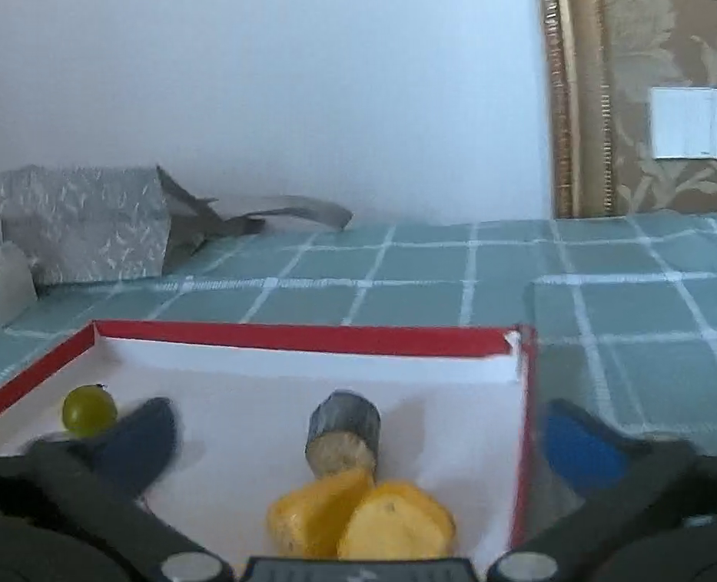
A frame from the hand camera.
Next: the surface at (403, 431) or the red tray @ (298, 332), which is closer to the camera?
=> surface at (403, 431)
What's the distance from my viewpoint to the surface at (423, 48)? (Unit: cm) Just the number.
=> 73.3
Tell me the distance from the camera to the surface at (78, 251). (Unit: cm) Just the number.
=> 58.0
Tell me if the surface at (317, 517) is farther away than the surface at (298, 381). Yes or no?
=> No.
